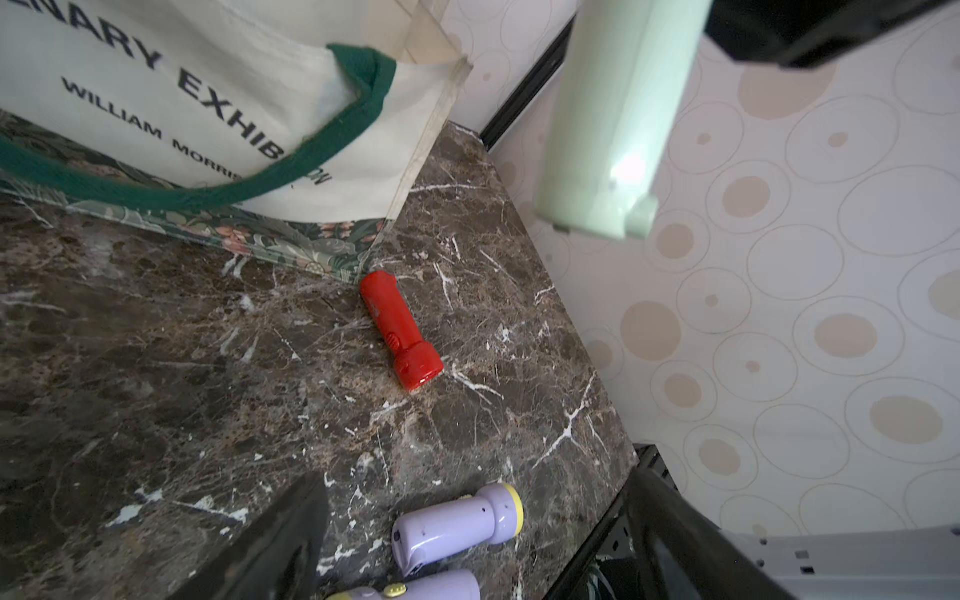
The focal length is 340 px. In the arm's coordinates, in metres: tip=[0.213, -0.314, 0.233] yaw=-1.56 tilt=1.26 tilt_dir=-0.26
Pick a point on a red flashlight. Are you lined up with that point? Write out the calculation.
Red flashlight: pixel (418, 365)
Spot straight below the gripper: (264, 552)
Gap right in the picture ≈ 0.077 m
Gap up in the picture ≈ 0.141 m
Picture right, in the arm's axes = (cos(yaw), sin(yaw)) = (cos(-1.56), sin(-1.56)) = (0.011, -1.000)
Picture up, in the arm's axes = (-sin(yaw), cos(yaw)) = (1.000, 0.011)
Move = gap right * picture right + gap up * picture up = 0.077 * (0.011, -1.000) + 0.141 * (1.000, 0.011) = (0.142, -0.075) m
Goal = tip + move = (0.213, -0.314) + (0.142, -0.075) = (0.355, -0.389) m
Length of the move = sqrt(0.142^2 + (-0.075)^2) = 0.161 m
Lined up (within 0.02 m)? 0.161 >= 0.02, so no
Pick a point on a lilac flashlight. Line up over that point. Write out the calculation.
Lilac flashlight: pixel (435, 532)
Spot straight below the gripper: (264, 552)
Gap right in the picture ≈ 0.112 m
Gap up in the picture ≈ 0.017 m
Picture right, in the arm's axes = (cos(yaw), sin(yaw)) = (cos(-1.56), sin(-1.56)) = (0.011, -1.000)
Picture up, in the arm's axes = (-sin(yaw), cos(yaw)) = (1.000, 0.011)
Move = gap right * picture right + gap up * picture up = 0.112 * (0.011, -1.000) + 0.017 * (1.000, 0.011) = (0.018, -0.112) m
Goal = tip + move = (0.213, -0.314) + (0.018, -0.112) = (0.231, -0.426) m
Length of the move = sqrt(0.018^2 + (-0.112)^2) = 0.113 m
Lined up already (within 0.02 m)? 0.113 >= 0.02, so no
